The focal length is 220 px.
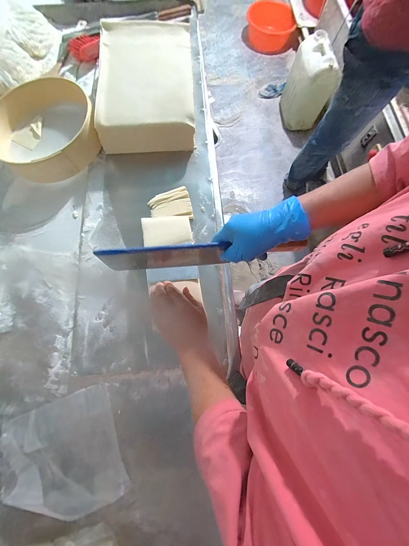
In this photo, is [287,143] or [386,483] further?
[287,143]

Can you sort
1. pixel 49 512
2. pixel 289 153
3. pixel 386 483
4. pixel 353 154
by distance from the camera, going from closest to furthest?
pixel 386 483, pixel 49 512, pixel 353 154, pixel 289 153

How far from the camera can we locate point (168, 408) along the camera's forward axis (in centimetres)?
47.4

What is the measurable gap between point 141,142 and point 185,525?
0.885 meters

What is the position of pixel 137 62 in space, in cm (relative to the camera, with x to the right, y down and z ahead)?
(-18.2, -57.3, 59.3)

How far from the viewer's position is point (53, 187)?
1.998 feet

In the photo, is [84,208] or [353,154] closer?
[84,208]

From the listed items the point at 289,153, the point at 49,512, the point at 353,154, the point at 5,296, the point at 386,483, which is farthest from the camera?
the point at 289,153

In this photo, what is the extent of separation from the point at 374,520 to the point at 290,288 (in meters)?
0.174

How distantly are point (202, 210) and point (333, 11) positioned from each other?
219.9 cm

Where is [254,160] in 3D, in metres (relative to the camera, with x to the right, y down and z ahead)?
(0.397, -0.902, 1.739)

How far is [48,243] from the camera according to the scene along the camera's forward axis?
58.2 centimetres

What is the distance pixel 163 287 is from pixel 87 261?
0.261 meters

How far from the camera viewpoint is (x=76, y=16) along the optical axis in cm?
80.8

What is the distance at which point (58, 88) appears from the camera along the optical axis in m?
0.613

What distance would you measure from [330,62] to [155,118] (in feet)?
5.441

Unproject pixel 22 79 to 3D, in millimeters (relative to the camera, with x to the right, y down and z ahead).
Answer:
(-598, -635, 713)

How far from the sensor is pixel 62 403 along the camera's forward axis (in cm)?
47.9

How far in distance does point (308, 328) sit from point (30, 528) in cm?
65.2

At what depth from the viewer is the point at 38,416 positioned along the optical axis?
0.474 meters

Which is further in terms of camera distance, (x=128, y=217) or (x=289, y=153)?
(x=289, y=153)

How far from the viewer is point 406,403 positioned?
0.126 m

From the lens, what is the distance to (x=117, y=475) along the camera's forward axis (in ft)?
1.452
